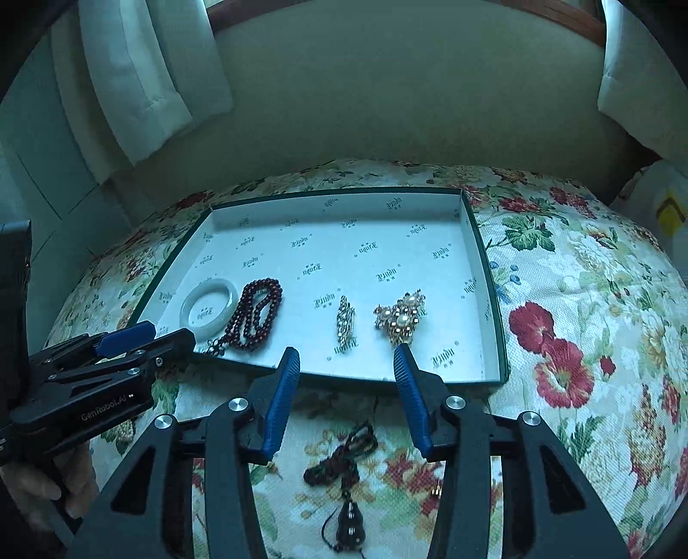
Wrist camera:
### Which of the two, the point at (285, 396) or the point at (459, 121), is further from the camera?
point at (459, 121)

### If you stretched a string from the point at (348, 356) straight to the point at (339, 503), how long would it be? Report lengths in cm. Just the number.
10.6

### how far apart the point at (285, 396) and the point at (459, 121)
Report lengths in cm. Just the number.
51.9

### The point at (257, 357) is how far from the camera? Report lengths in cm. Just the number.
19.7

